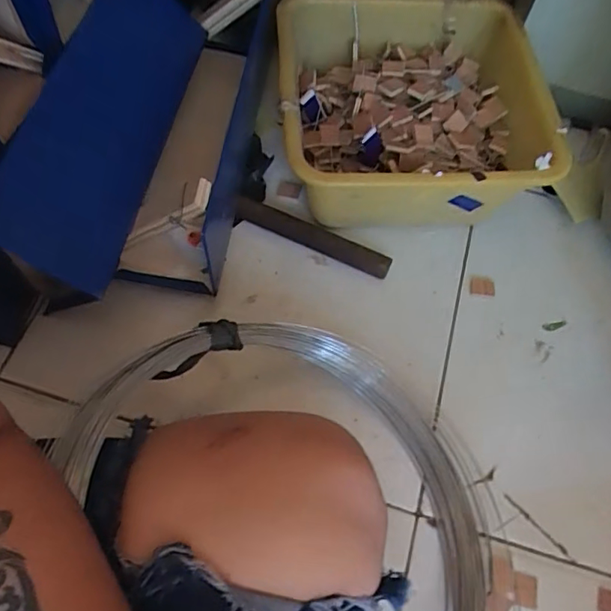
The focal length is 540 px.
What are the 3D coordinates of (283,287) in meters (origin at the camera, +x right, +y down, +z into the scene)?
(-0.023, -0.019, 0.565)

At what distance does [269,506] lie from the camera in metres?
0.310

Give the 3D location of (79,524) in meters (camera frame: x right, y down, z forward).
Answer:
(-0.118, 0.114, 0.279)

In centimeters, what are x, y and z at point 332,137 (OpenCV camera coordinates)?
(2.9, -18.1, 57.8)

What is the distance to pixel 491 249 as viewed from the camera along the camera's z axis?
0.580m

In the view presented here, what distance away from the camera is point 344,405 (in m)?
0.499

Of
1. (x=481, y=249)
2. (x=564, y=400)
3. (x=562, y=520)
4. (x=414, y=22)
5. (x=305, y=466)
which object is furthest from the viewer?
(x=414, y=22)

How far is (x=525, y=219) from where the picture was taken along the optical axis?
0.604 meters

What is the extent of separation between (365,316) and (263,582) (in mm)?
310

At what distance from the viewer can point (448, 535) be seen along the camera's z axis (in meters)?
0.458

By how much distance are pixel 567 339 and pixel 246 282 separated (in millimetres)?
338

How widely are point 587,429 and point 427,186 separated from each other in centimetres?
27.9

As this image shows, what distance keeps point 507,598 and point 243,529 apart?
0.881 ft

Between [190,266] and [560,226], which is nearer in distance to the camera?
[190,266]

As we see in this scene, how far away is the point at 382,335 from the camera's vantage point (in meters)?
0.550

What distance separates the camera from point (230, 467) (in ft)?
1.055

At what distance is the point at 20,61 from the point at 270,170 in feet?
0.864

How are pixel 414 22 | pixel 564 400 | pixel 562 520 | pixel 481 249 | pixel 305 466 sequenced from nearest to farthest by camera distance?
1. pixel 305 466
2. pixel 562 520
3. pixel 564 400
4. pixel 481 249
5. pixel 414 22

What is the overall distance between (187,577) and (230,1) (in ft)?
1.798

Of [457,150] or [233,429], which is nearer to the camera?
[233,429]

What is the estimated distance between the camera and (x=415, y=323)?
0.554 meters

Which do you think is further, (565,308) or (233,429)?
(565,308)

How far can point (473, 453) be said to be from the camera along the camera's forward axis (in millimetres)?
492
